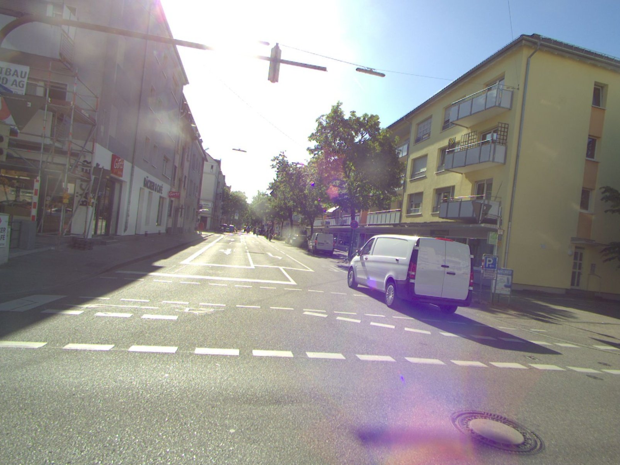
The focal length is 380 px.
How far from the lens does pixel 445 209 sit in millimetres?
21968

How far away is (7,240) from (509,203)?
64.6 ft

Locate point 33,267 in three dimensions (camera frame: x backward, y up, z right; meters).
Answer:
(-10.31, -0.87, -7.07)

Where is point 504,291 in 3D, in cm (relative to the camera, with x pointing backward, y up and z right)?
(-1309, -203, 692)

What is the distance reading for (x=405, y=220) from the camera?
3046 centimetres

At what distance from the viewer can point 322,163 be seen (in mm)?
25848

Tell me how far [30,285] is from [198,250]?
15.8 m

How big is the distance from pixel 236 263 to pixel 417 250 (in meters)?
10.7

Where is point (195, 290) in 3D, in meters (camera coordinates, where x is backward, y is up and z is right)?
(-9.58, -1.38, -2.78)

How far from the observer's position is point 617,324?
11.6m

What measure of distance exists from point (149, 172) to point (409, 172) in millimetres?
19099

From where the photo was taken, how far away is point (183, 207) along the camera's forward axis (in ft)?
128

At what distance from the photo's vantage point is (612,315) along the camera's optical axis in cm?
1348

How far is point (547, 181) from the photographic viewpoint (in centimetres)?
1915

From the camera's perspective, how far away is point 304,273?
641 inches

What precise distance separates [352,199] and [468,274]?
57.9 feet

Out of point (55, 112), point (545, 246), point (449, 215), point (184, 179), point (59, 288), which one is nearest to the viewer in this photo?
point (59, 288)

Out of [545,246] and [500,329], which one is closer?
[500,329]

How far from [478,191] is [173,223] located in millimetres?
25437

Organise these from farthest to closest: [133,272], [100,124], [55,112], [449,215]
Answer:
[449,215] > [100,124] > [55,112] > [133,272]

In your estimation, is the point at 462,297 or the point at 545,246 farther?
the point at 545,246

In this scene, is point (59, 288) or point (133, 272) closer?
point (59, 288)

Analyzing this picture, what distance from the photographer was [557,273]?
19.3 metres
